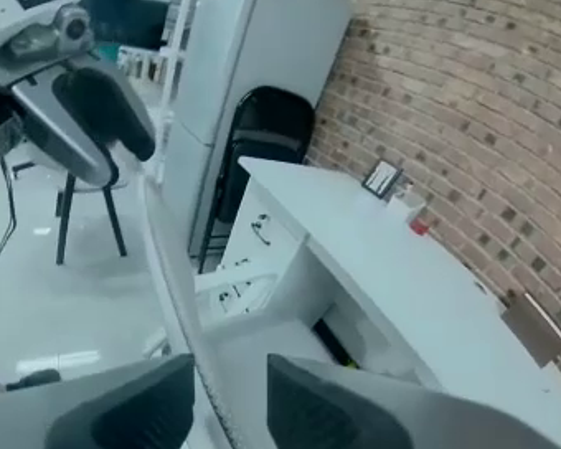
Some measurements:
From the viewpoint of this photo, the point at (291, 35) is 0.89 metres away.
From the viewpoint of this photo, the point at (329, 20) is 0.94 metres away.
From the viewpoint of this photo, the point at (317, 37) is 0.96 metres away.
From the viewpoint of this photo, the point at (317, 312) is 1.14 metres away.
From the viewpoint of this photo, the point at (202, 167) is 1.04 metres away.
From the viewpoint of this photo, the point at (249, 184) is 0.86 metres away.
